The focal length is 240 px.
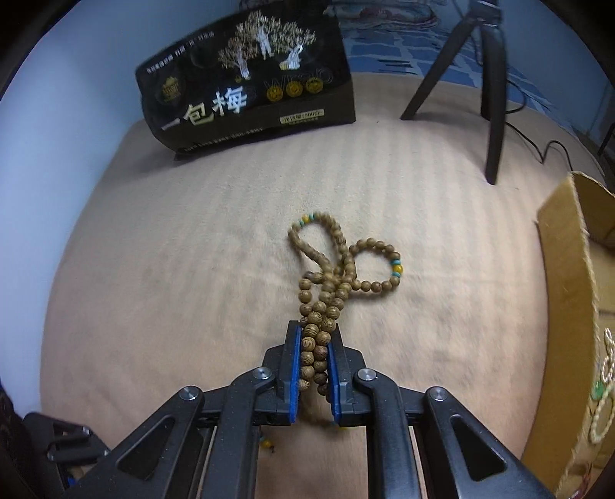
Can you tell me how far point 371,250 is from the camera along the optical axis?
0.16 metres

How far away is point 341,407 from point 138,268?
237mm

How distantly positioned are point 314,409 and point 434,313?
9.4 centimetres

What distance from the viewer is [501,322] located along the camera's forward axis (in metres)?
0.12

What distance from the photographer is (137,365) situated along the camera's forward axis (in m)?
0.16

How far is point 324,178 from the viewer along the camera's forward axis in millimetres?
193

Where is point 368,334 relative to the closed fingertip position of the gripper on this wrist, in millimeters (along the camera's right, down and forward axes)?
(34, 4, 6)

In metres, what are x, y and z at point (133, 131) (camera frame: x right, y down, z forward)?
(-0.434, -0.336, 0.390)

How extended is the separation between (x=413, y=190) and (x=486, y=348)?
5.14 inches

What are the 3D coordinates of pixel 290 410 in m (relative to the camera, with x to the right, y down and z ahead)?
(-0.006, 0.045, 0.064)

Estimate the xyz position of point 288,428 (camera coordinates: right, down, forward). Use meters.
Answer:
(-0.013, 0.099, 0.120)

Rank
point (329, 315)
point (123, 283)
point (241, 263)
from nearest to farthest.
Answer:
point (329, 315)
point (241, 263)
point (123, 283)

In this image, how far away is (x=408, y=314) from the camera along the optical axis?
13.4 cm

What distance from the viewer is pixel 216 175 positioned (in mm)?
228

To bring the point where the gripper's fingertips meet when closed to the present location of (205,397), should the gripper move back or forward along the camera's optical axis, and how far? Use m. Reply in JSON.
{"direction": "back", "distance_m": 0.063}

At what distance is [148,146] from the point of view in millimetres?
320

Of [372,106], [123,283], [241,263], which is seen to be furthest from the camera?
[372,106]

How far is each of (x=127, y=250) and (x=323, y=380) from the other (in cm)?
25.7

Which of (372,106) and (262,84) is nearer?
(262,84)

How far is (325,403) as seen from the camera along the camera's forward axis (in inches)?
4.85

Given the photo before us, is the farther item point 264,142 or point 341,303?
point 264,142

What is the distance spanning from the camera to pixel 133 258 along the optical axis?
208 mm

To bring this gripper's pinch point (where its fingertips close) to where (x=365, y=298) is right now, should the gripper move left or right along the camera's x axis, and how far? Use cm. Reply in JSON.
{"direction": "right", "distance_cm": 3.4}

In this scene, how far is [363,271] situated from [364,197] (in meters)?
0.06

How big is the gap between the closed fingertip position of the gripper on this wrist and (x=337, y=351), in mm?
38

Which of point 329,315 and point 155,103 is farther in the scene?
point 155,103
